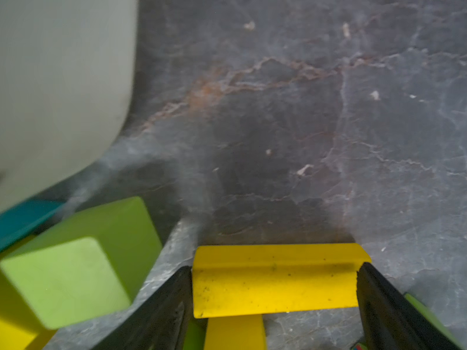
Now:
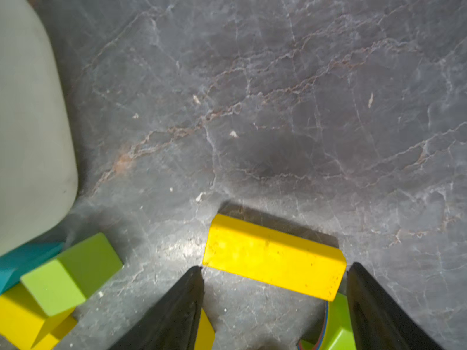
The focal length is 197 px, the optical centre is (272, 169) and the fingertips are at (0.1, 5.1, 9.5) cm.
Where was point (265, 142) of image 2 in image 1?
[406, 116]
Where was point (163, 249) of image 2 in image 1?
[229, 232]
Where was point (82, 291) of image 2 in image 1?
[127, 290]
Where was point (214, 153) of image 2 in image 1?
[343, 115]
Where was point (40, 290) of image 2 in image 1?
[40, 285]
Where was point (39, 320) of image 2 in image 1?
[26, 334]
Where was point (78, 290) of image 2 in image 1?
[121, 288]
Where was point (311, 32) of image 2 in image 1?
out of view
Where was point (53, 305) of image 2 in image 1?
[61, 311]
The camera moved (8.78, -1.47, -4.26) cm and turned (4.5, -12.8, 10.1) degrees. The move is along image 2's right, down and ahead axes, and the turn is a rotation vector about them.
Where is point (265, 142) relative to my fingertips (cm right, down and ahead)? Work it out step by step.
Same point in image 1: (406, 116)
Lens distortion: small
With the camera's turn undone = (406, 116) rotated by (-4.5, 12.8, -10.1) degrees = (465, 93)
Parallax in x = 465 - 265 = 200 px
Pixels from centre = 465 - 272 = 193 px
Depth = (focal length * move right - pixels from centre * move ahead) / parallax = (197 * 8.78 - 193 * (-4.26)) / 200 = (1729.66 - (-822.18)) / 200 = 2551.84 / 200 = 12.8 cm
Right of the camera = (x - centre x) * depth / focal length = (265 - 272) * 12.8 / 197 = -0.5 cm
Down from the camera = (y - centre y) * depth / focal length = (142 - 169) * 12.8 / 197 = -1.8 cm
From the fingertips = (right, down, depth) - fingertips = (-0.5, -1.8, 12.8) - (0.1, 5.1, 9.5) = (-0.6, -6.9, 3.3) cm
Between the fingers? no
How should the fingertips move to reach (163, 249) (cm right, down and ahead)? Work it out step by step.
Same point in image 1: (229, 232)
Lens distortion: small
With the camera's turn undone = (229, 232) rotated by (-4.5, 12.8, -10.1) degrees = (286, 251)
Parallax in x = 286 - 163 = 123 px
Pixels from centre = 286 - 272 = 14 px
Depth = (focal length * move right - pixels from centre * move ahead) / parallax = (197 * 8.78 - 14 * (-4.26)) / 123 = (1729.66 - (-59.64)) / 123 = 1789.3 / 123 = 14.5 cm
Right of the camera: about -8.0 cm
Down from the camera: about 5.5 cm
From the fingertips = (right, down, depth) - fingertips = (-8.0, 5.5, 14.5) - (0.1, 5.1, 9.5) = (-8.1, 0.4, 5.0) cm
Between the fingers? no
